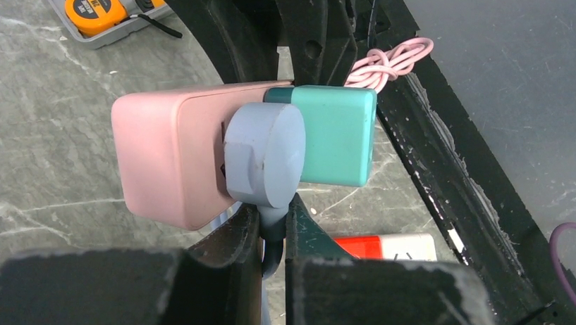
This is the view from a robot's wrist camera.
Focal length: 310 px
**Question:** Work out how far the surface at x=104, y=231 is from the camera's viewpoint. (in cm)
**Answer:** around 32.2 centimetres

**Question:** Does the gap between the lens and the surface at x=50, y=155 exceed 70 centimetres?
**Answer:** no

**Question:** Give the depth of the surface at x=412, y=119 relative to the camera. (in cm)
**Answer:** around 40.6 centimetres

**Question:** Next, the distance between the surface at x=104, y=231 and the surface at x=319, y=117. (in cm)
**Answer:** around 30.2 centimetres

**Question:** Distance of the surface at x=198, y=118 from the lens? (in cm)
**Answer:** around 9.2 centimetres

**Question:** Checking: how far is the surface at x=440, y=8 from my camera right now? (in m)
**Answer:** around 0.459 metres

